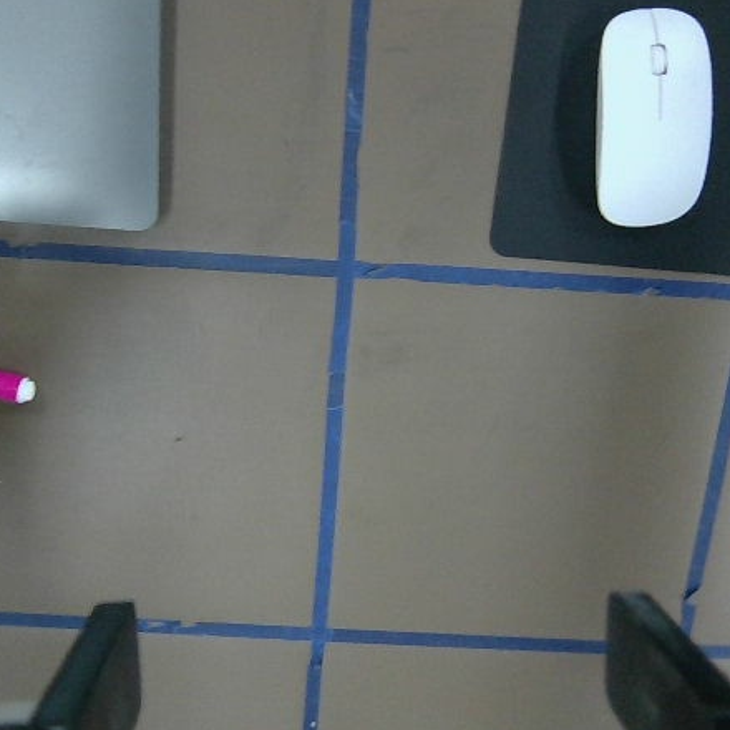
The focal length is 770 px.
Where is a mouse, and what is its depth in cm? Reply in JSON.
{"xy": [656, 62], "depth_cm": 39.5}
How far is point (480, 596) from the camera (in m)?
0.498
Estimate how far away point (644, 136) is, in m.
0.402
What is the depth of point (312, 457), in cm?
47.3
